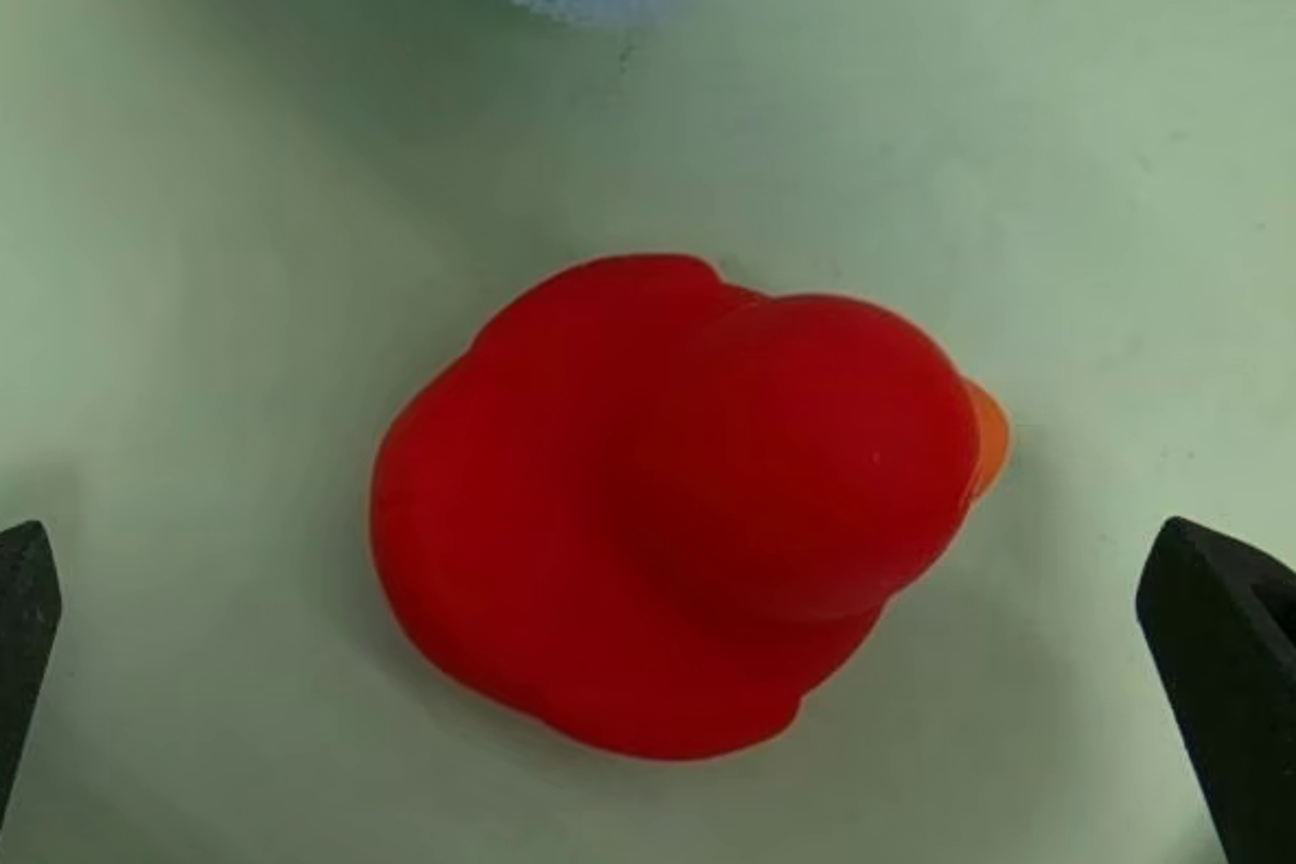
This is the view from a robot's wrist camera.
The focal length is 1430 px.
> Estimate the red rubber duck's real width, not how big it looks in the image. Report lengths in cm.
4.4 cm or so.
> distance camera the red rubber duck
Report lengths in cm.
The camera is 11.5 cm from the red rubber duck.
